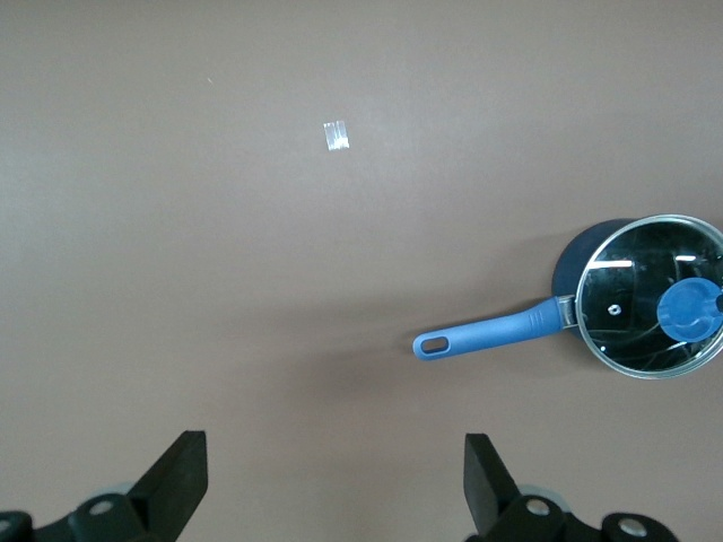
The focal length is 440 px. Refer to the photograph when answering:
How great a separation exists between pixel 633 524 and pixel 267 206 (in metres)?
0.483

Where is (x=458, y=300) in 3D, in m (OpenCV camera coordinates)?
(0.113, 0.030, 0.534)

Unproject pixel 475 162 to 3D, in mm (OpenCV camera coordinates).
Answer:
(128, -133, 510)

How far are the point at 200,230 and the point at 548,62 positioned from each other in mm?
450

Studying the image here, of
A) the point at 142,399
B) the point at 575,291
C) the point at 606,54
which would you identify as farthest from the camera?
the point at 142,399

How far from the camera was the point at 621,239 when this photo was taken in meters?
0.435

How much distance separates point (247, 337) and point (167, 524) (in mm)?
435

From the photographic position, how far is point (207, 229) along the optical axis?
0.529 meters

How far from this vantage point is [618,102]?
49.6 centimetres

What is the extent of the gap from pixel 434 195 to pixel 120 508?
1.516ft

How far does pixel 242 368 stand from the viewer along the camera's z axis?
1.816 ft

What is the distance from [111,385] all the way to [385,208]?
41.9 cm

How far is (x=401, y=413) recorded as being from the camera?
0.557 metres

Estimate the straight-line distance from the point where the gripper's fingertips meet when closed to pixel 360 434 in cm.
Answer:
42.2

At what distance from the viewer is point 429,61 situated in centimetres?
49.5

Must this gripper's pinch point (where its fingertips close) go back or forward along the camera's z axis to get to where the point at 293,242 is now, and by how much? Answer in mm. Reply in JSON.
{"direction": "forward", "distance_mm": 365}

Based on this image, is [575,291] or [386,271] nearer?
[575,291]

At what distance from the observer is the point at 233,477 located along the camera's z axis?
22.67 inches

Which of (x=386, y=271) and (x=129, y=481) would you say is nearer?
(x=386, y=271)

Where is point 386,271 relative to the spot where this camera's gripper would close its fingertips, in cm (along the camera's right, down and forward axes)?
(3.7, -6.8, 36.7)

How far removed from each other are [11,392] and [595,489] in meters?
0.771

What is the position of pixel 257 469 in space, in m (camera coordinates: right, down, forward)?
(-0.142, 0.255, 0.573)

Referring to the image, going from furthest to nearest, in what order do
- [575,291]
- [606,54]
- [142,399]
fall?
[142,399] → [606,54] → [575,291]

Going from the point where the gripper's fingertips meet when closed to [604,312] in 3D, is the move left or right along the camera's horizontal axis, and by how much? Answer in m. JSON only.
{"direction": "right", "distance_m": 0.256}

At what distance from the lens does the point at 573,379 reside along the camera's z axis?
0.544 m

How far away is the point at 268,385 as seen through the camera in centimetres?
55.6
